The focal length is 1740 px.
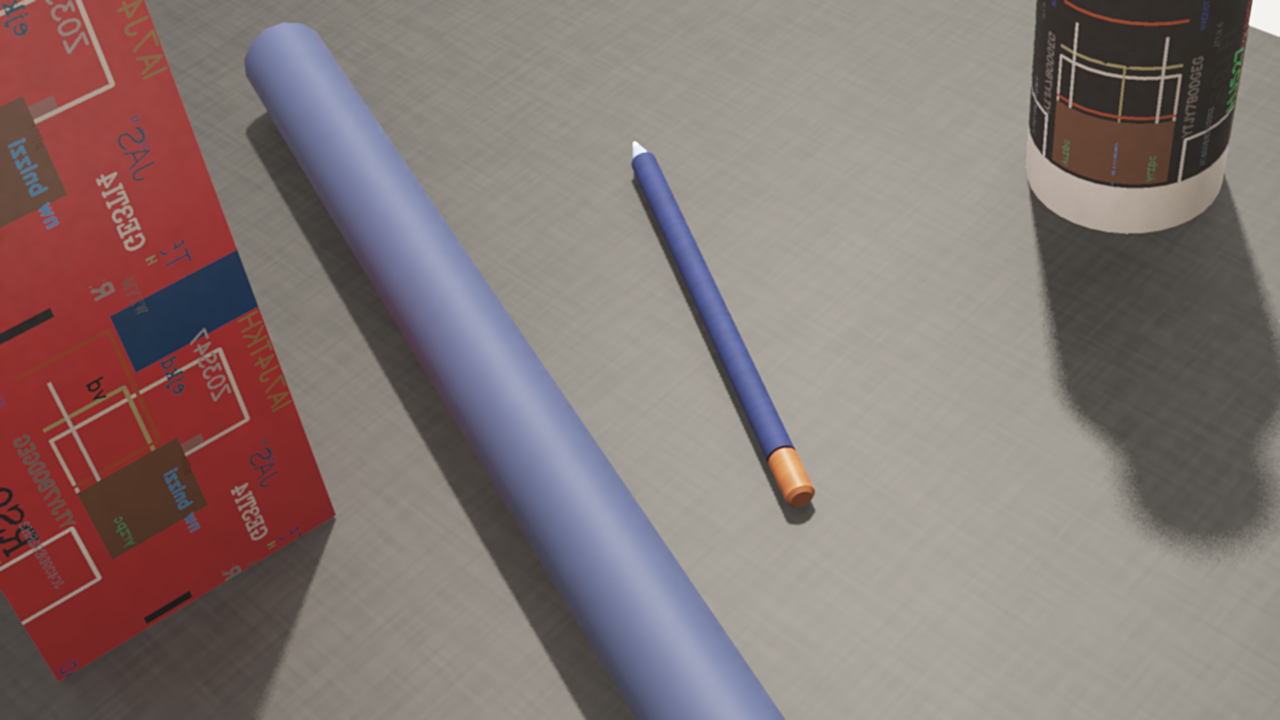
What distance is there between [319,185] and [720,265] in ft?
0.360

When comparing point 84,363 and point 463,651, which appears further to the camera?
point 463,651

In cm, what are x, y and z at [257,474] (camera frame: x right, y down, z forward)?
(-8.4, 2.5, 38.2)

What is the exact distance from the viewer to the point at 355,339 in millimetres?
447

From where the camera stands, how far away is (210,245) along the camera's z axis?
0.341m

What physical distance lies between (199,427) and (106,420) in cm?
2.2

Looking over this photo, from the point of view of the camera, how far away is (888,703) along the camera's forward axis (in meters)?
0.355

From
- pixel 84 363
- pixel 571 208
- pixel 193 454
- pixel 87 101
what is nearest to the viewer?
pixel 87 101

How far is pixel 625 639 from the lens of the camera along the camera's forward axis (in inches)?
13.57

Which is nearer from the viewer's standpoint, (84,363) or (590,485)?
(84,363)

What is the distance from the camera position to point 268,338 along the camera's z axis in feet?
1.190

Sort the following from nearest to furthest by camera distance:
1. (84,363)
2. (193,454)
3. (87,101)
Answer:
(87,101) → (84,363) → (193,454)

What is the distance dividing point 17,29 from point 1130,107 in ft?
0.831

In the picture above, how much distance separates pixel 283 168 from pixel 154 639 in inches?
6.40

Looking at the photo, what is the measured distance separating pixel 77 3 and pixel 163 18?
0.276m

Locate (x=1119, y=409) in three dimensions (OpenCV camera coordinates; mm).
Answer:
(111, 11, 402)

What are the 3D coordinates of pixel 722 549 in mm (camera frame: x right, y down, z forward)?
(18, 42, 387)

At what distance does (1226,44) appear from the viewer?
0.407 m

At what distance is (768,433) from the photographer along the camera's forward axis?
40.0 centimetres

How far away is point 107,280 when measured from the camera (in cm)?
33.0

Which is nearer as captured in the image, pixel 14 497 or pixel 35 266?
pixel 35 266

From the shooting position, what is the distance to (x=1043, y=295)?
43.1 centimetres

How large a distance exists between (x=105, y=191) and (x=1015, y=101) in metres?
0.264
